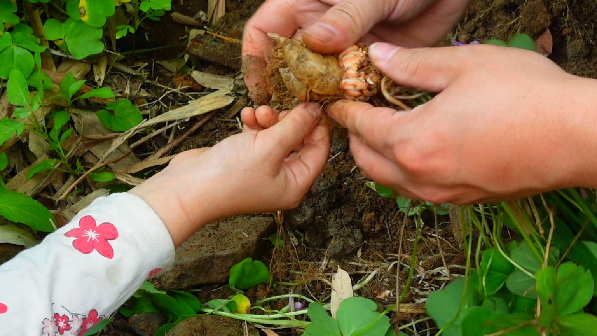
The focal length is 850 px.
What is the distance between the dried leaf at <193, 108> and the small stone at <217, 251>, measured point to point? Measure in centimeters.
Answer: Around 13.5cm
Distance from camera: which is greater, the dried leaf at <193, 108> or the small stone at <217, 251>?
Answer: The dried leaf
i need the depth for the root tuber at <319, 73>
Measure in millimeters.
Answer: Around 521mm
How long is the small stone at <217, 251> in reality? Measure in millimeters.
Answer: Around 88mm
